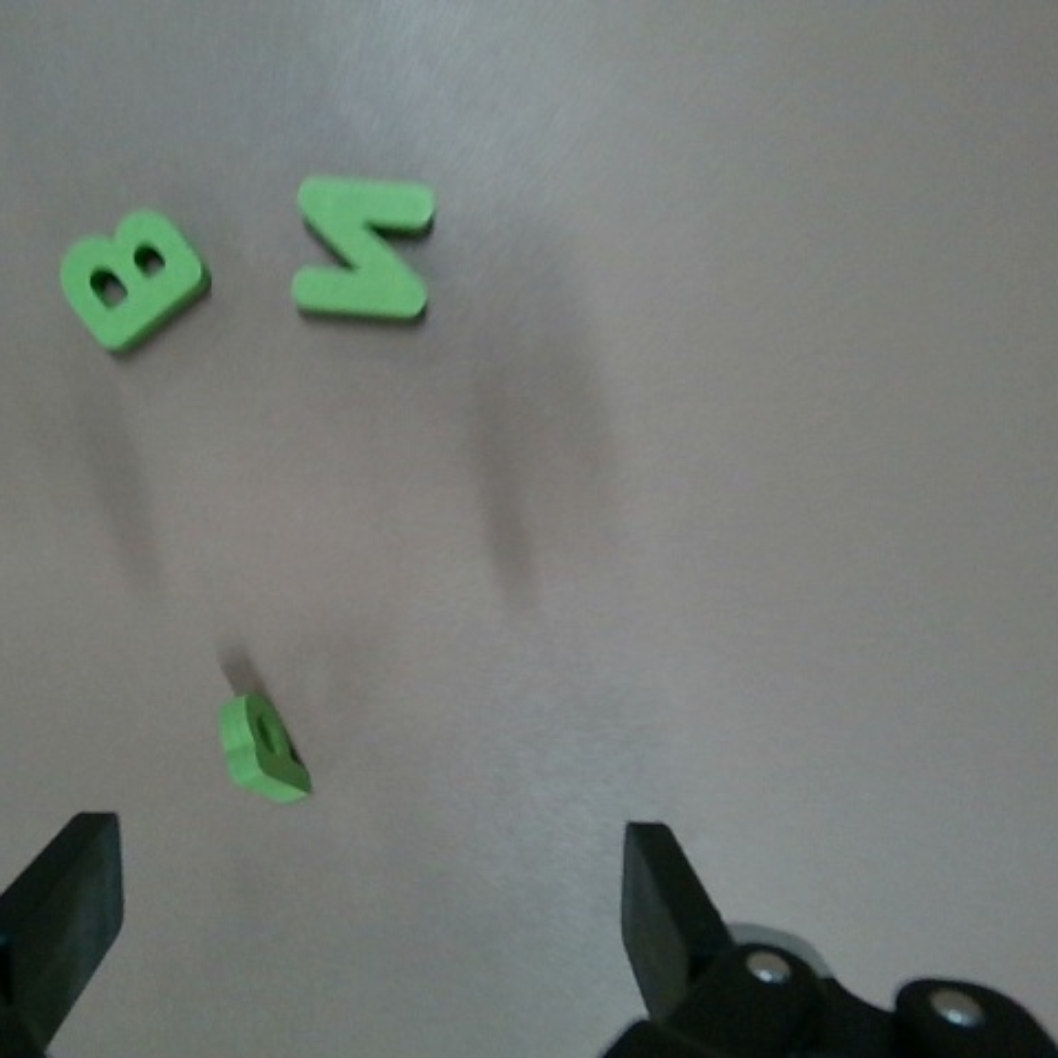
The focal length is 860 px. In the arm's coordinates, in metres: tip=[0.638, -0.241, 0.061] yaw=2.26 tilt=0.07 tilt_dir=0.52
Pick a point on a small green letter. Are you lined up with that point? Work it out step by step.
Small green letter: pixel (128, 281)
Spot straight below the gripper: (392, 733)
Gap right in the image ≈ -0.059 m
Gap up in the image ≈ 0.117 m
Image right, in the arm's axes = (cos(yaw), sin(yaw)) = (cos(2.26), sin(2.26)) = (-0.636, 0.772)
Image up, in the arm's axes = (-sin(yaw), cos(yaw)) = (-0.772, -0.636)
Move = gap right * image right + gap up * image up = -0.059 * (-0.636, 0.772) + 0.117 * (-0.772, -0.636) = (-0.053, -0.120) m
Goal = tip + move = (0.638, -0.241) + (-0.053, -0.120) = (0.585, -0.361) m
Length of the move = sqrt((-0.053)^2 + (-0.120)^2) = 0.131 m
Lined up (within 0.02 m)? 0.131 >= 0.02, so no
